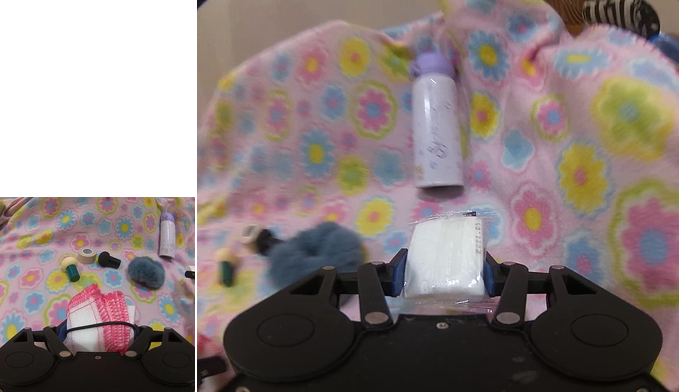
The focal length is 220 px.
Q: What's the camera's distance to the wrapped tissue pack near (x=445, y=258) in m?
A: 0.121 meters.
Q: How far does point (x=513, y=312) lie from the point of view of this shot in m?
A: 0.059 meters.
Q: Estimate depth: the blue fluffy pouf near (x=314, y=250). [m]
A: 0.180 meters.
